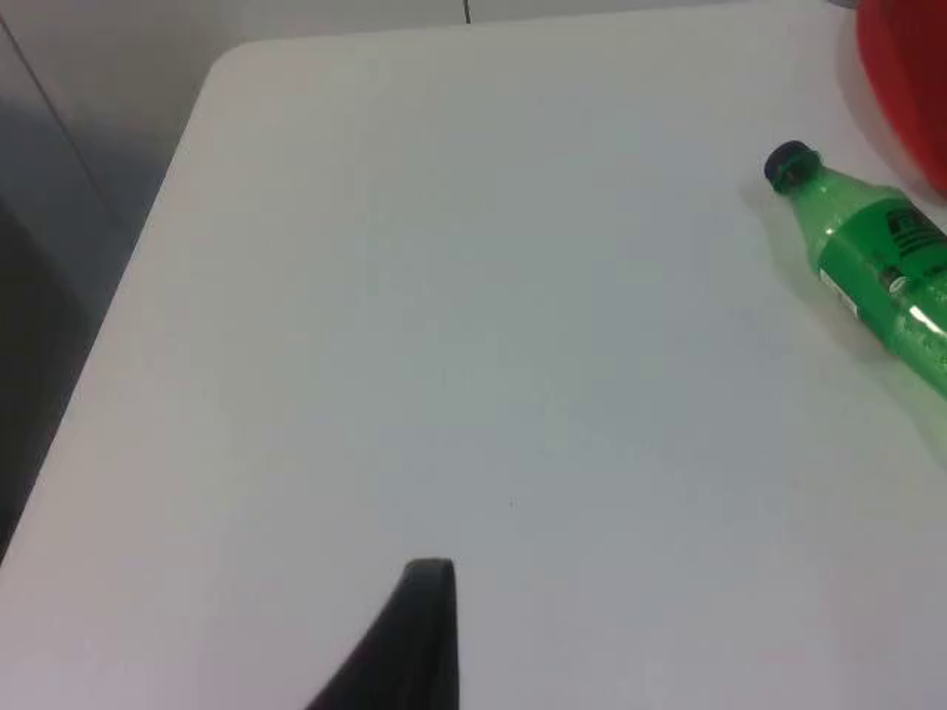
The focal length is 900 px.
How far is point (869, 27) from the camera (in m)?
0.634
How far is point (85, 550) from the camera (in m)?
0.473
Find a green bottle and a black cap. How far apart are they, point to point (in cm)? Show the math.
Green bottle: pixel (876, 250), depth ≈ 46.9 cm
Black cap: pixel (793, 154), depth ≈ 54.3 cm
Difference across the image ≈ 6.9 cm
Depth difference = 54.3 − 46.9 = 7.4 cm
Distance = √(difference across the image² + depth difference²) = √(6.9² + 7.4²) = 10.1 cm
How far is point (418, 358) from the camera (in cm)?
53.1
